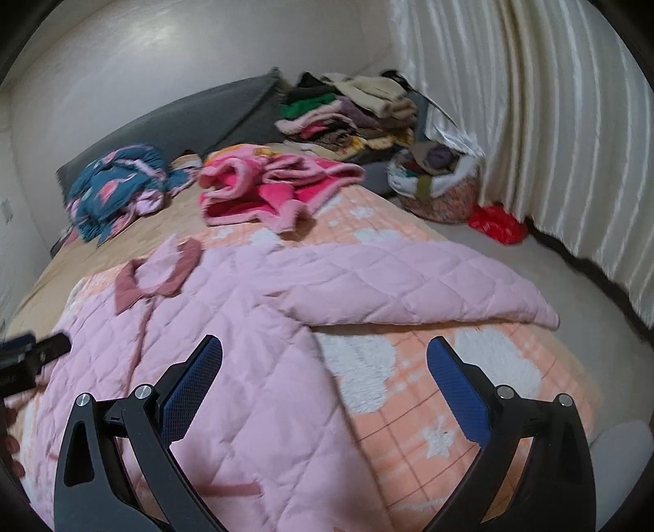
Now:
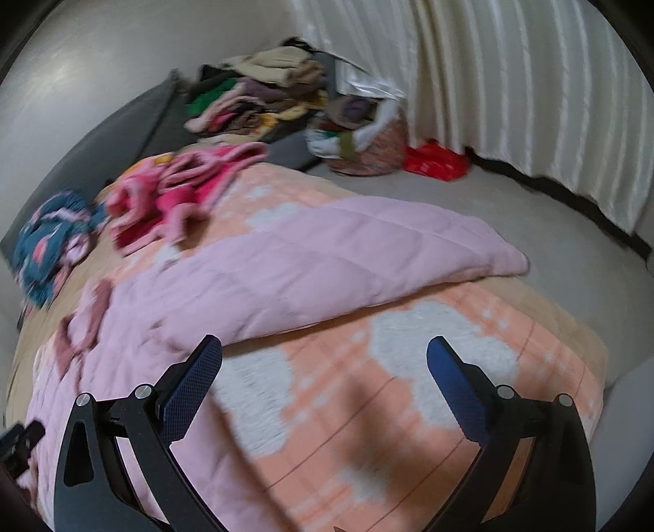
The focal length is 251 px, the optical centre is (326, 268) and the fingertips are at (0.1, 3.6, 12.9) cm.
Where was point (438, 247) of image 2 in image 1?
[505, 293]
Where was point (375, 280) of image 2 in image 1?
[464, 304]
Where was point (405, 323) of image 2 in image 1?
[476, 338]
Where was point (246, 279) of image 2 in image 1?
[370, 279]
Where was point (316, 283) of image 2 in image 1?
[427, 296]
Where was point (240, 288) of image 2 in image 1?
[367, 285]
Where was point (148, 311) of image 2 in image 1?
[262, 281]
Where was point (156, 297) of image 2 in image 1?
[269, 271]
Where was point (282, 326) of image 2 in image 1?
[399, 319]
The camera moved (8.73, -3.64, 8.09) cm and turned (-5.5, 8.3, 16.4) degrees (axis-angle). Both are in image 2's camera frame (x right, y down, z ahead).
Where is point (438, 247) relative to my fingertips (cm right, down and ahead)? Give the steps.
Same point in image 1: (505, 293)
Lens distortion: too large to triangulate
Depth by eye ≈ 21.4 cm
Right of the camera ≈ 10.4 cm
Down from the camera ≈ -1.9 cm
From the fingertips = (right, down, depth) - fingertips = (10.4, -1.9, 21.4) - (0.1, 3.6, 12.9) = (10.3, -5.5, 8.5) cm
Would closing now pinch that exact spot? no
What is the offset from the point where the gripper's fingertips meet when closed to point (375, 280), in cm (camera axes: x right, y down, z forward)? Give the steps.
Same point in image 1: (464, 304)
Lens distortion: too large to triangulate
Depth by eye ≈ 20.5 cm
Right of the camera = (x - centre x) * depth / focal length = (375 - 326) * 20.5 / 251 = 4.0 cm
Down from the camera = (y - centre y) * depth / focal length = (280 - 268) * 20.5 / 251 = 1.0 cm
From the fingertips = (right, down, depth) - fingertips = (4.0, 1.0, 20.5) - (0.1, 3.6, 12.9) = (3.9, -2.6, 7.6) cm
Would closing now pinch that exact spot? no
